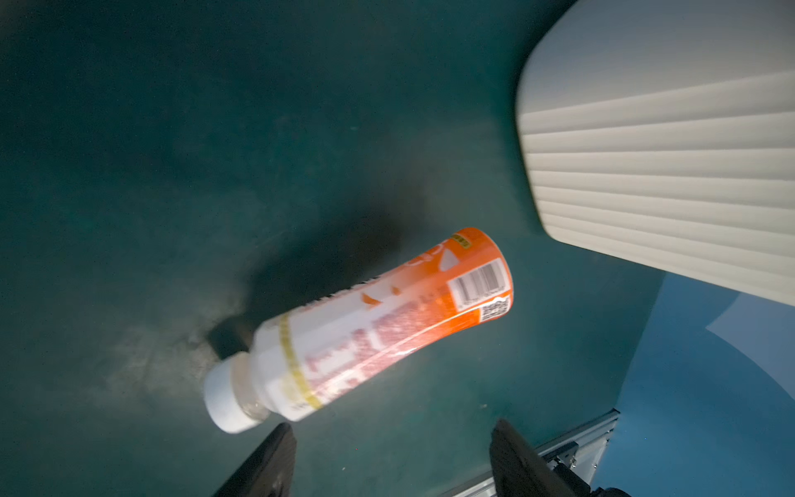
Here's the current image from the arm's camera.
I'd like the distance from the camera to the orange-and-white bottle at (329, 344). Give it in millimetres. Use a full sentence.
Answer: Looking through the camera, the orange-and-white bottle at (329, 344) is about 149 millimetres away.
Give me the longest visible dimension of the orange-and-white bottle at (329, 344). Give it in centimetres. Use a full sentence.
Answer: Tip to tip, the orange-and-white bottle at (329, 344) measures about 18.5 centimetres.
